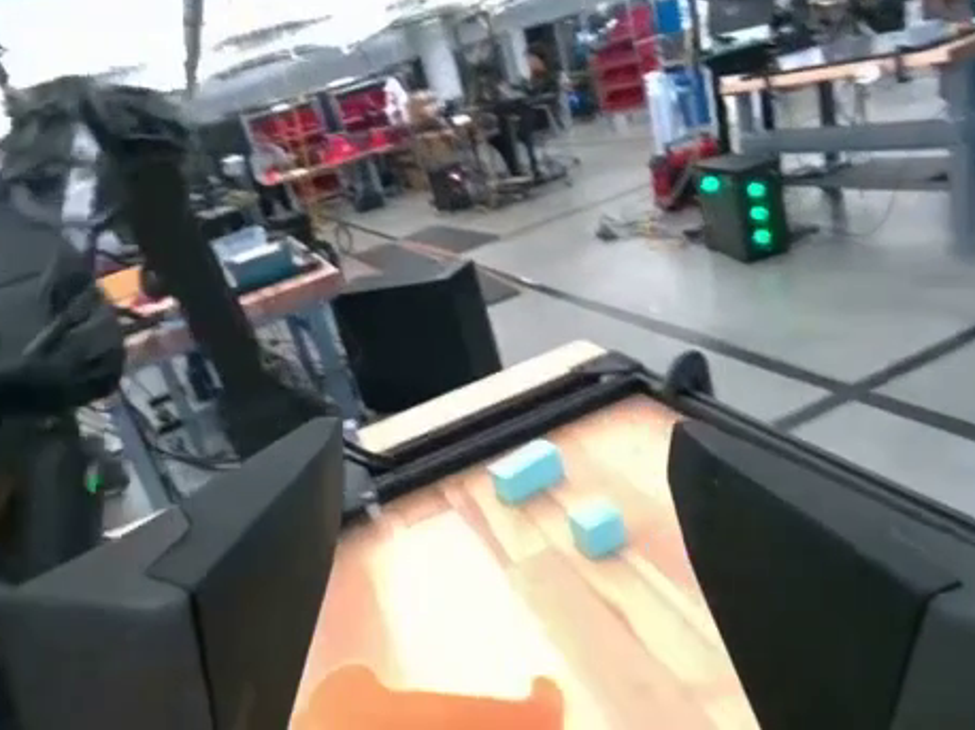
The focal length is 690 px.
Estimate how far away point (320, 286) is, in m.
1.893
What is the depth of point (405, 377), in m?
2.720
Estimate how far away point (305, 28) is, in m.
5.101
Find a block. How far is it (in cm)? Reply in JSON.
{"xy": [526, 471], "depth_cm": 61.2}
